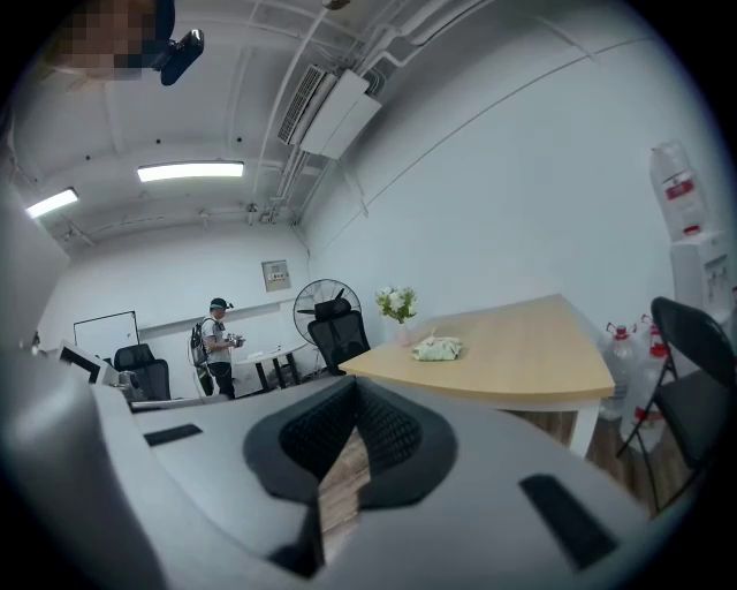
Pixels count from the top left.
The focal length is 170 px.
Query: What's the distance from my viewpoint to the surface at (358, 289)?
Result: 2.31 m.
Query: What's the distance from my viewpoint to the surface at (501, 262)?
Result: 1.02 m.
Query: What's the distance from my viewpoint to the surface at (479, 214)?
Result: 1.06 m.
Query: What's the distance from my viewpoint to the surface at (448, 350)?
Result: 0.56 m.
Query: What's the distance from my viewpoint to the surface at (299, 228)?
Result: 3.31 m.
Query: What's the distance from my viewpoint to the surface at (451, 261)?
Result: 1.30 m.
